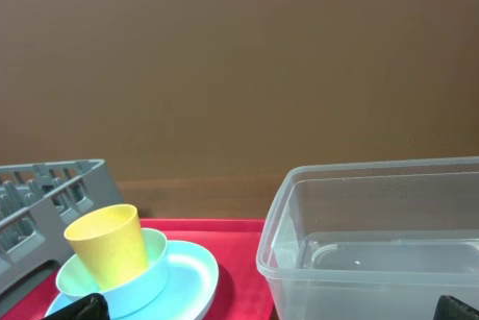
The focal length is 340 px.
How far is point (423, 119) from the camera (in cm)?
54.0
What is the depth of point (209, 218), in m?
0.524
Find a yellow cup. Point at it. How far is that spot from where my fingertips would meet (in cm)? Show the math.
Where the fingertips would meet: at (270, 310), depth ≈ 9.5 cm
Yellow cup: at (103, 235), depth ≈ 33.2 cm
Ahead = object depth - fingertip depth = 33.2 - 9.5 = 23.7 cm
Right of the fingertips ≈ -16.5 cm
Down from the fingertips ≈ 1.3 cm
Total distance = sqrt(ahead^2 + right^2 + down^2) = sqrt(23.7^2 + (-16.5)^2 + 1.3^2) = 28.9 cm
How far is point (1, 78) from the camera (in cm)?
68.1
